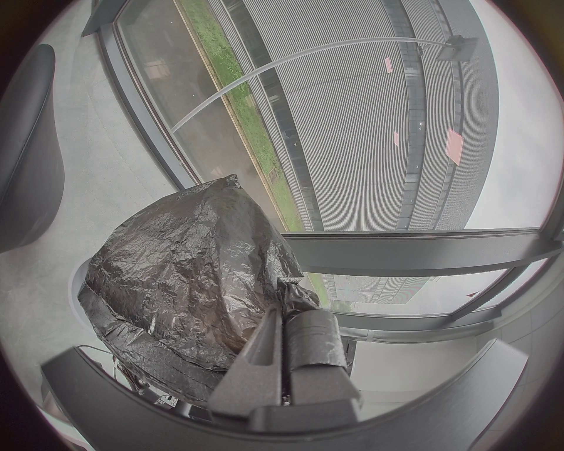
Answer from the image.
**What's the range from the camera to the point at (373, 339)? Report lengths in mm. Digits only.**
1527

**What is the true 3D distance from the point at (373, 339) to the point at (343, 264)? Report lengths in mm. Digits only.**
1918

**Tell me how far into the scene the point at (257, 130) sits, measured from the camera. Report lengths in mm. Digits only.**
460

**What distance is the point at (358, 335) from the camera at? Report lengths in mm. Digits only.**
1609

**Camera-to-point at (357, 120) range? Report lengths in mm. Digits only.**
376

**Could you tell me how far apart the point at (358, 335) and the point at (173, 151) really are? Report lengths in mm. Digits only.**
2529

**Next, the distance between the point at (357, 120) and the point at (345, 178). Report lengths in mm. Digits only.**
205

